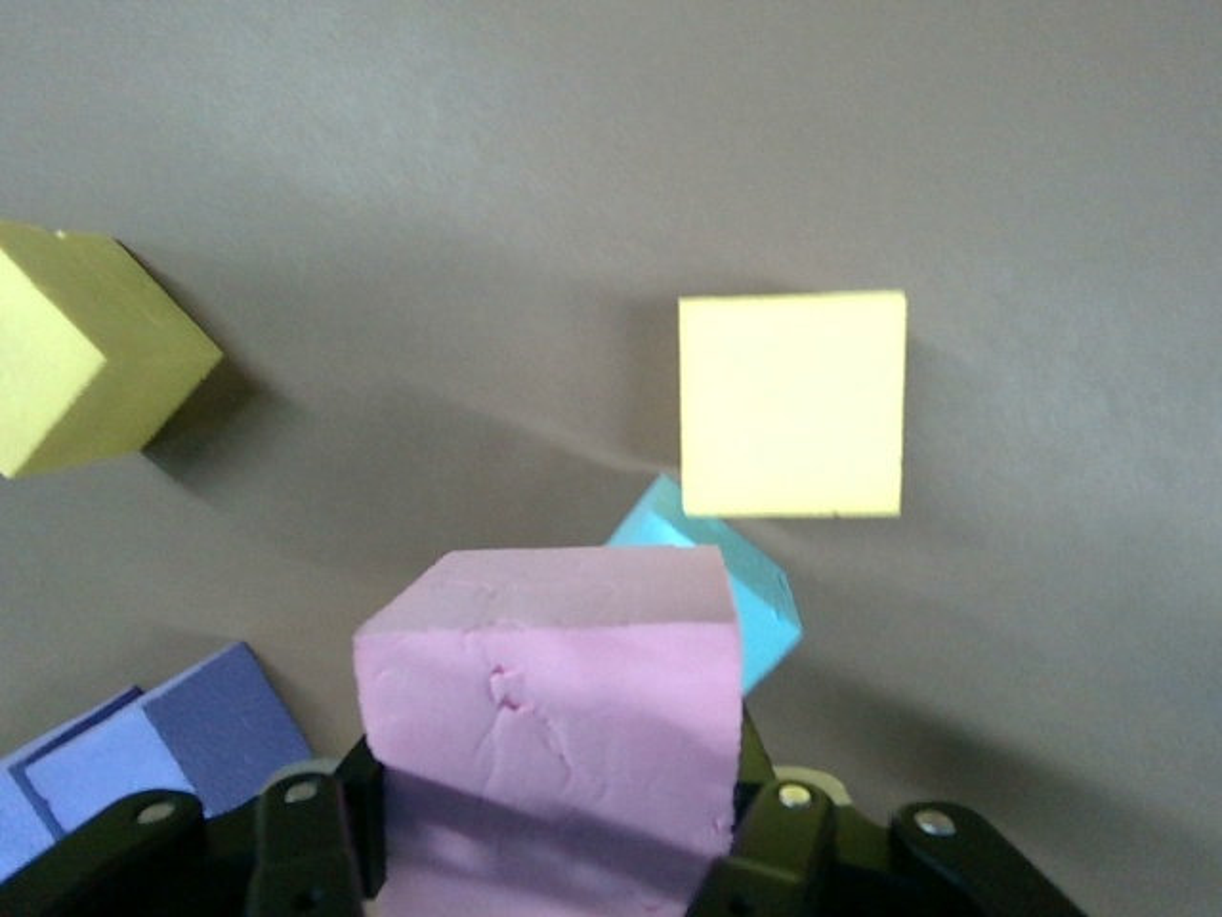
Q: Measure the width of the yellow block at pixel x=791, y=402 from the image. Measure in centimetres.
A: 6.0 cm
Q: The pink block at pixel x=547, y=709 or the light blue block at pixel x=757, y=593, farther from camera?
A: the light blue block
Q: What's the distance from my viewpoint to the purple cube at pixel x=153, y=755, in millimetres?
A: 258 mm
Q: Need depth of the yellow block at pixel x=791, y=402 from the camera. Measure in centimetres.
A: 20.2 cm
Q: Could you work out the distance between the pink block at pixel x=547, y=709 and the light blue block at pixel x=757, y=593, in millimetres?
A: 122 mm
